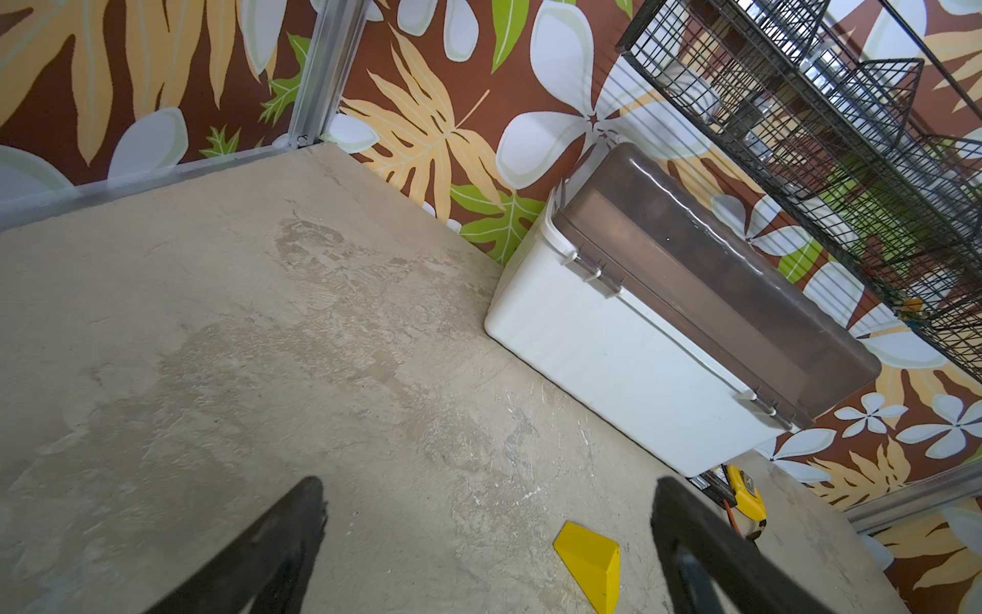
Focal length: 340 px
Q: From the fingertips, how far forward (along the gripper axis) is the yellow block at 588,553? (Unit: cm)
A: 8.5
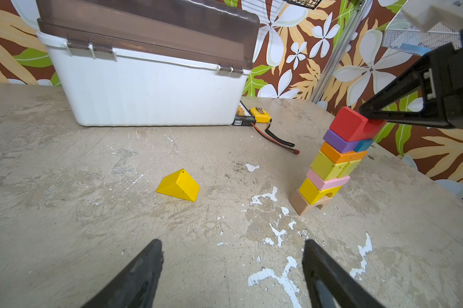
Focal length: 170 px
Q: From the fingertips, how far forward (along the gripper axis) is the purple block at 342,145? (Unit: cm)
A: 12.9
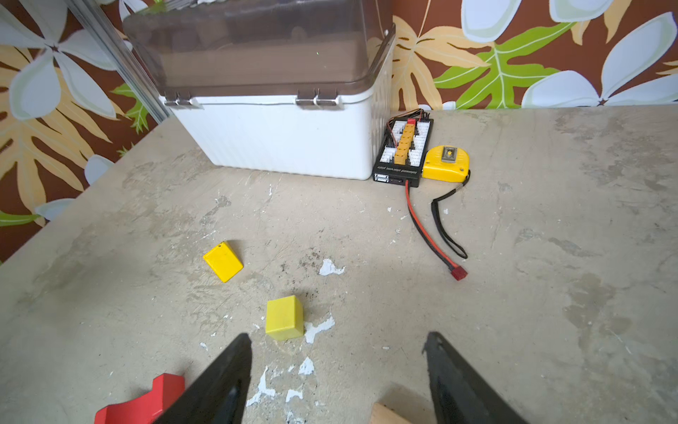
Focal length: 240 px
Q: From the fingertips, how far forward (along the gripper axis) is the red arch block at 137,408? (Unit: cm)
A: 6.2
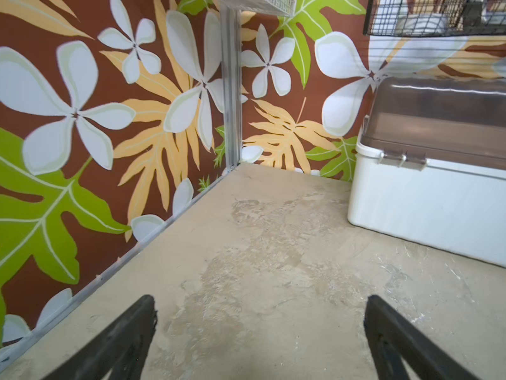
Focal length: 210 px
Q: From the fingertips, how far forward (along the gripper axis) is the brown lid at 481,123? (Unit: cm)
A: 18.9
